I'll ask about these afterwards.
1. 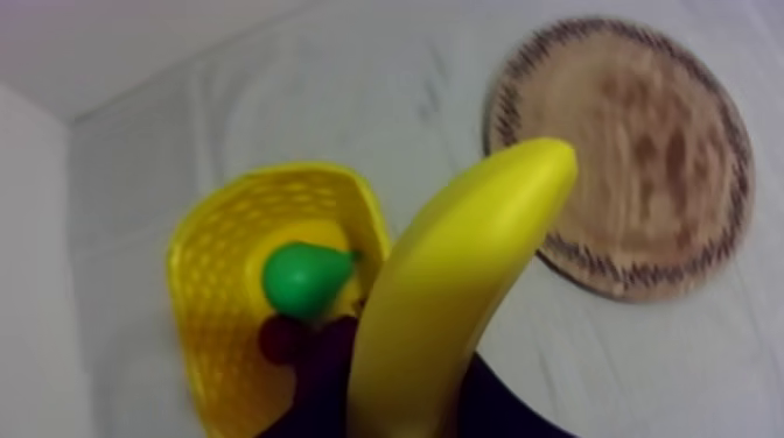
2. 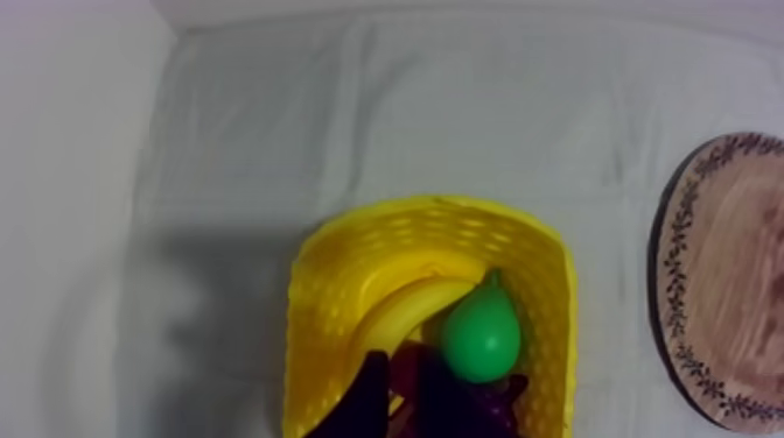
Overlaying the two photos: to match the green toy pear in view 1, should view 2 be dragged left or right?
left
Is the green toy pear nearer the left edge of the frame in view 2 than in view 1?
no
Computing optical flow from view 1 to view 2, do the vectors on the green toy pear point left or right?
right
